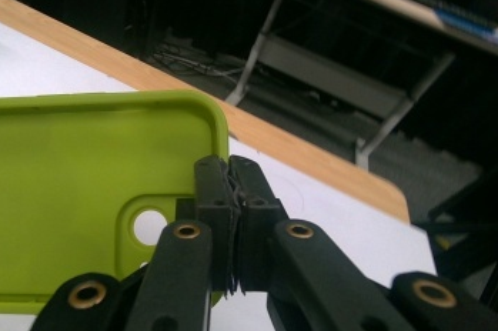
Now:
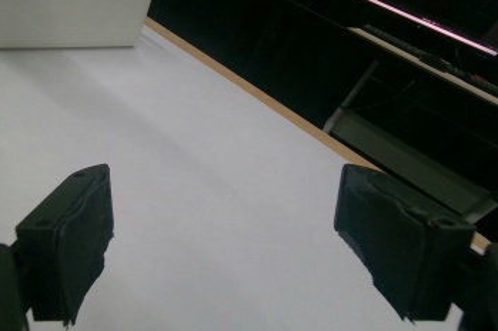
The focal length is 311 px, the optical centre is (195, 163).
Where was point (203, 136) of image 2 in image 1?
hidden
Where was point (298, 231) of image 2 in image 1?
hidden
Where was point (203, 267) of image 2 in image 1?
out of view
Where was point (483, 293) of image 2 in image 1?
on the gripper
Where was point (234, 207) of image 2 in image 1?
hidden
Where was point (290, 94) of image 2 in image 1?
[210, 26]
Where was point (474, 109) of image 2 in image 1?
[381, 19]
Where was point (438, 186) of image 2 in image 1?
[362, 95]
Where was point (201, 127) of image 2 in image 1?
hidden
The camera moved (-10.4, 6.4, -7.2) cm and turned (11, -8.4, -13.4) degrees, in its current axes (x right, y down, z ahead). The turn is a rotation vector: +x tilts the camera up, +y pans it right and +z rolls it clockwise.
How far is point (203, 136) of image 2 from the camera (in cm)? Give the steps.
Match in image 1: hidden, so can't triangulate
Depth by eye ≈ 32.8 cm
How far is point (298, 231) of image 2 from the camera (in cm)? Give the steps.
Match in image 1: hidden, so can't triangulate
Depth by eye ≈ 26.5 cm
